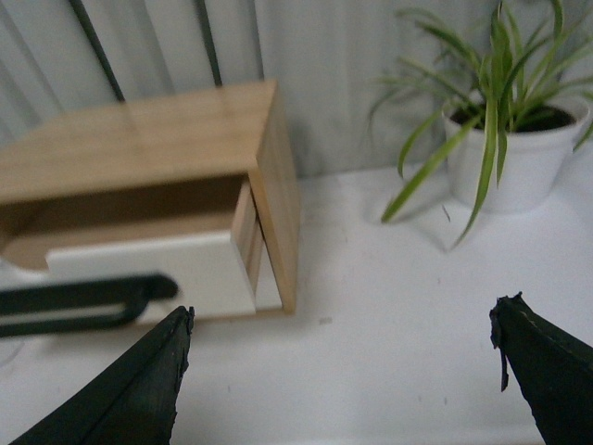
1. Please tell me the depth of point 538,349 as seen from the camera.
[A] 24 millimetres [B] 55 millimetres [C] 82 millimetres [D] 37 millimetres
C
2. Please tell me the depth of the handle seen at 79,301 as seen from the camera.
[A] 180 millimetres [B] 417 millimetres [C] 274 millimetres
C
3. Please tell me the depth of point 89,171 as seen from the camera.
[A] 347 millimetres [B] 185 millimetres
A
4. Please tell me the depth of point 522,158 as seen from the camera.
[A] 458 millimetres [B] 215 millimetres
A
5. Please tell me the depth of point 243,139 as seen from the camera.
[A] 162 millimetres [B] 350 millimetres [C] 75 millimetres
B
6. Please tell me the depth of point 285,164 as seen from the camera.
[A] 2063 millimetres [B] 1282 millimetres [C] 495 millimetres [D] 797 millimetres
C
